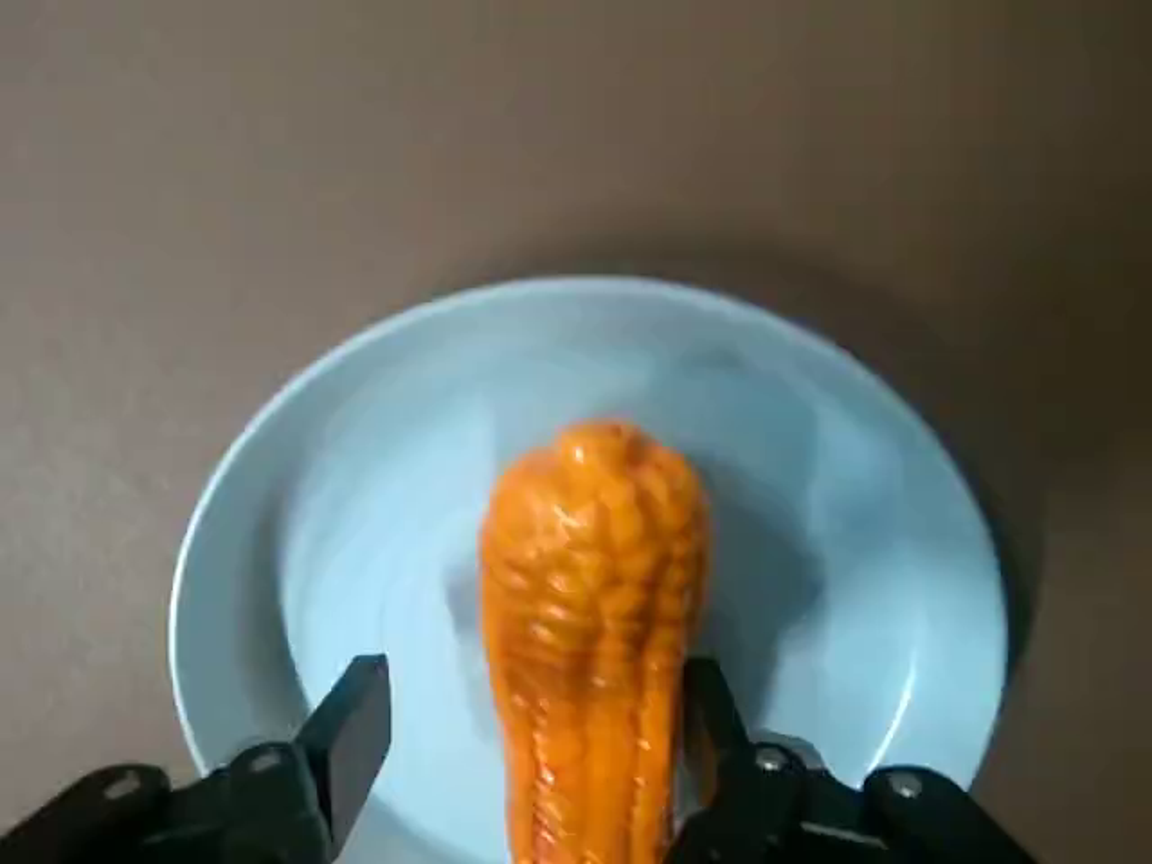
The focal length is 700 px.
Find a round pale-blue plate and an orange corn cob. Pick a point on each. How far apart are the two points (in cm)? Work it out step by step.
Round pale-blue plate: pixel (344, 542), depth ~ 16.5 cm
Orange corn cob: pixel (591, 594), depth ~ 11.5 cm
Gap across the image ~ 5.8 cm
Depth gap = 16.5 - 11.5 = 5.0 cm
Total distance = sqrt(gap across the image**2 + depth gap**2) = sqrt(5.8**2 + 5.0**2) = 7.7 cm
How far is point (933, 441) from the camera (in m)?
0.13
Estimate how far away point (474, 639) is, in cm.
17.2
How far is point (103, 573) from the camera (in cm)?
17.4
